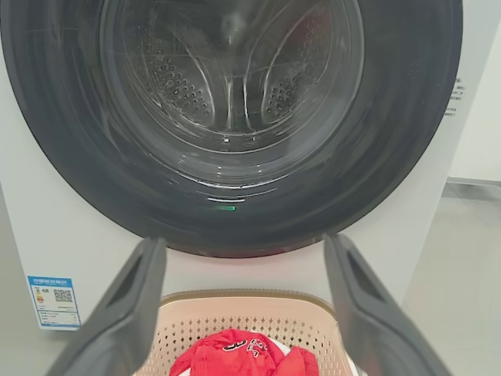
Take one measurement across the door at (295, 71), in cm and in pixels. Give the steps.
True size ≈ 48.6 cm
Endpoints: (7, 71), (456, 71)
Size in pixels = 456 − 7 = 449 px
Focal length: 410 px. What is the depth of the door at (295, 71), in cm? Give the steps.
Depth = focal length × true size ÷ size in pixels = 410 × 48.6 ÷ 449 = 44.4 cm
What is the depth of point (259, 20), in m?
0.484
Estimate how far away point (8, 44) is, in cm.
42.7
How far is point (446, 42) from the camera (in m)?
0.419
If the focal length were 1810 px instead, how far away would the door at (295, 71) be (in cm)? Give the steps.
Depth = focal length × true size ÷ size in pixels = 1810 × 48.6 ÷ 449 = 195.9 cm
